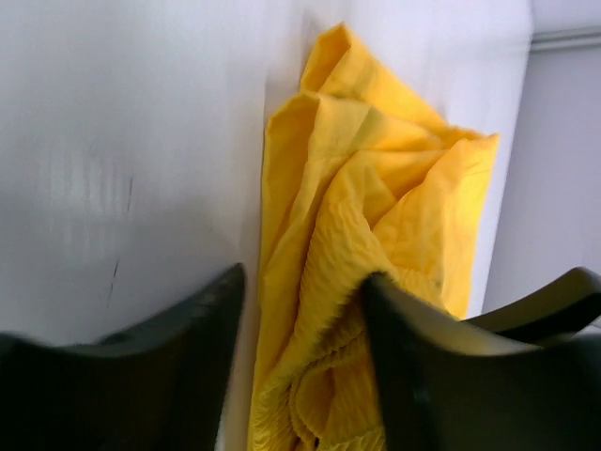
Find the depth of the point at x=158, y=331.
(A) 174 millimeters (B) 789 millimeters (C) 371 millimeters (D) 82 millimeters
(D) 82 millimeters
What's the depth of the point at x=27, y=47 in this frame?
(A) 77 millimeters (B) 369 millimeters (C) 35 millimeters (D) 169 millimeters
(A) 77 millimeters
whats closer to the camera the point at x=466, y=119 or the point at x=233, y=100
(A) the point at x=466, y=119 (B) the point at x=233, y=100
(B) the point at x=233, y=100
Distance of the point at x=349, y=299 from camera < 300 millimeters?
(A) No (B) Yes
(B) Yes
Based on this photo, what's the distance between the point at x=349, y=299 and the point at x=466, y=119?
(A) 467 millimeters (B) 328 millimeters
(B) 328 millimeters
What's the range from the camera to the point at x=490, y=250?
(A) 375 millimeters (B) 734 millimeters
(B) 734 millimeters
I need the actual distance from the point at x=158, y=331 to the point at x=490, y=250, not the on-screen one.
(A) 444 millimeters (B) 770 millimeters (C) 256 millimeters (D) 148 millimeters
(B) 770 millimeters
The point at x=233, y=100 to the point at x=27, y=47, how far?
(A) 61 millimeters (B) 15 millimeters (C) 24 millimeters (D) 38 millimeters
(A) 61 millimeters
